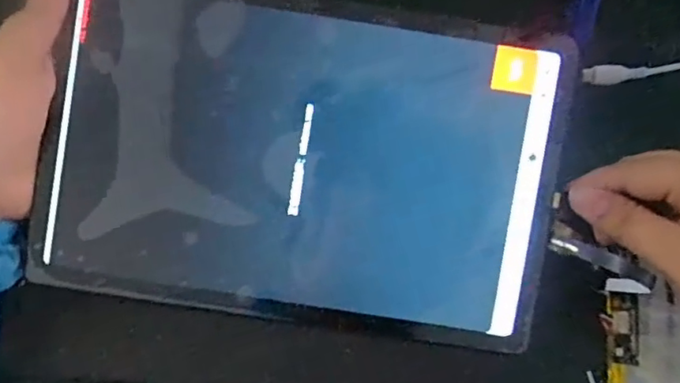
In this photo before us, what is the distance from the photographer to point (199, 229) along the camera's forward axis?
0.270 metres

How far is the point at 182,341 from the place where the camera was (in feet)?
0.952

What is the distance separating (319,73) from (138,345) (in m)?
0.162

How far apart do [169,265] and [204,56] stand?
0.100 m

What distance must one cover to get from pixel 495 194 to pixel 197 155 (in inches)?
5.60

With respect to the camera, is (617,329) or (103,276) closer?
(103,276)

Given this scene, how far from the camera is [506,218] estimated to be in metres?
0.279

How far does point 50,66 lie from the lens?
0.839ft

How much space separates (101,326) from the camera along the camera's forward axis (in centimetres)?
28.9

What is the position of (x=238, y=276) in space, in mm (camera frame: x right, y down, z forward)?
(-49, 40, 275)

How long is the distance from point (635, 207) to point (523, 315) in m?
0.071

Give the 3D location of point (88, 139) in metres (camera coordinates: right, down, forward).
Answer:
(-0.118, -0.024, 0.263)

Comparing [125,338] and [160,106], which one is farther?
[125,338]

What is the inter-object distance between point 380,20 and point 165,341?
0.189 m

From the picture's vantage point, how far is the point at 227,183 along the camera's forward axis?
0.881 ft

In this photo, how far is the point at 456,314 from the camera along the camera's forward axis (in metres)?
0.283

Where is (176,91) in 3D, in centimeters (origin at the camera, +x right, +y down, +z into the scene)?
(-7.6, -4.7, 26.3)

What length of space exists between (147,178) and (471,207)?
0.155 metres

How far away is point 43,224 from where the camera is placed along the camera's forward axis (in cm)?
26.7

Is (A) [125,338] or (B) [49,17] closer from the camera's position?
(B) [49,17]

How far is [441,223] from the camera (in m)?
0.282
